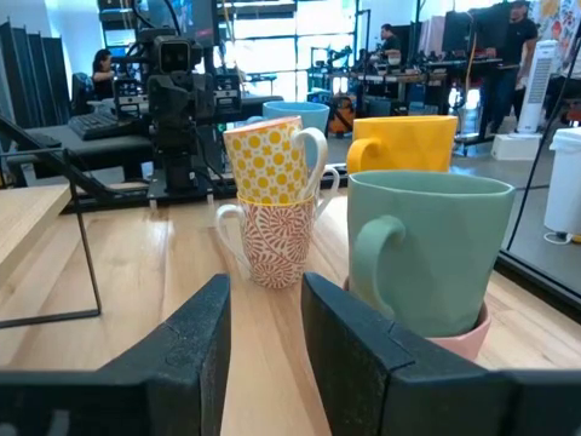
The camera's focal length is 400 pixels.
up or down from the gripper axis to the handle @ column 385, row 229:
down
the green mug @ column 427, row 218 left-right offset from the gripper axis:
9.4 cm right
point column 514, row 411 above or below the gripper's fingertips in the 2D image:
below
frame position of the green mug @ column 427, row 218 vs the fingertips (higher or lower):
higher
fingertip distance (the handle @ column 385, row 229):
13.0 cm
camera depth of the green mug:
21.4 cm
